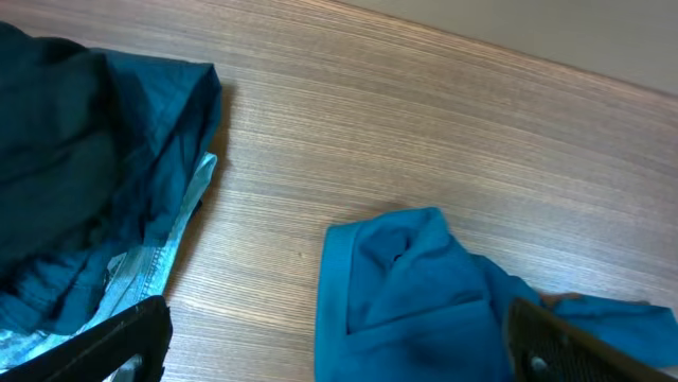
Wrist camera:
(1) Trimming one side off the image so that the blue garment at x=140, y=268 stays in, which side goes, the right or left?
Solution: Right.
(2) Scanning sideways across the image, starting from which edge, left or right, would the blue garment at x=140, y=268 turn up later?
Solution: Right.
